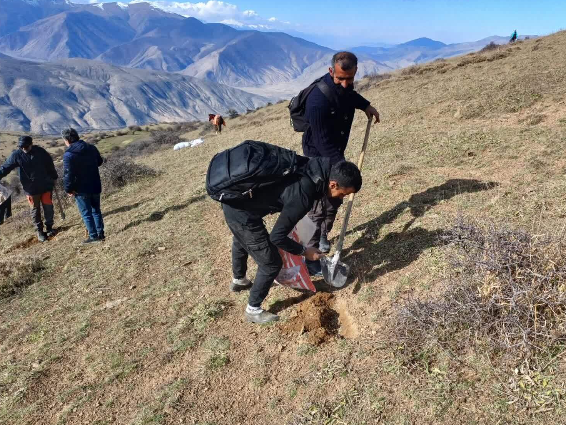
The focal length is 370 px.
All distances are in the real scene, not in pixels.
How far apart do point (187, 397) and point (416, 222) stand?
350cm

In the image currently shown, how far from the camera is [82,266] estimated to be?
6265mm

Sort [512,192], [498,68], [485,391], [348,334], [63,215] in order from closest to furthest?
1. [485,391]
2. [348,334]
3. [512,192]
4. [63,215]
5. [498,68]

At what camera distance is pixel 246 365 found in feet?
11.2

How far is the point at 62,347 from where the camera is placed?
4.15 meters

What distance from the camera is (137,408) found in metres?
3.19

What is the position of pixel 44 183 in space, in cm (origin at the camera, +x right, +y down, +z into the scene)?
(-457, -55, 740)

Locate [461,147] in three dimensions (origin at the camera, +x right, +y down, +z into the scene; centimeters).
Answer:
(357, -130, 738)

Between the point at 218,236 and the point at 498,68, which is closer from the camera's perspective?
the point at 218,236

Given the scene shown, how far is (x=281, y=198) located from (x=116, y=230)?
223 inches

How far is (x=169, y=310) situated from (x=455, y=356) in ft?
10.5

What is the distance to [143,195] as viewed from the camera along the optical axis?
10.6 m

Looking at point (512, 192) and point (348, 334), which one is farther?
point (512, 192)

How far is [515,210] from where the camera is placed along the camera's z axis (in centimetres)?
457

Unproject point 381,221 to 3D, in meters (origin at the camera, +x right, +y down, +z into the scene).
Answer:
(1.45, 0.14, 5.43)

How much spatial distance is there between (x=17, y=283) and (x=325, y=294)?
4.80m

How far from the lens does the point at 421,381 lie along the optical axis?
8.83 feet

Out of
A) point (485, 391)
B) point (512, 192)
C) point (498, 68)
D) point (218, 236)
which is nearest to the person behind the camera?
point (485, 391)

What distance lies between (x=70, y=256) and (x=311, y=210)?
15.4 feet

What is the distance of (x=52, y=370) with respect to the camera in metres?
3.83

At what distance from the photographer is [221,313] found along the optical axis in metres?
4.25

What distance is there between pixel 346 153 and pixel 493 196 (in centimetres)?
430

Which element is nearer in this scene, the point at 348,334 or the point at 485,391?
the point at 485,391
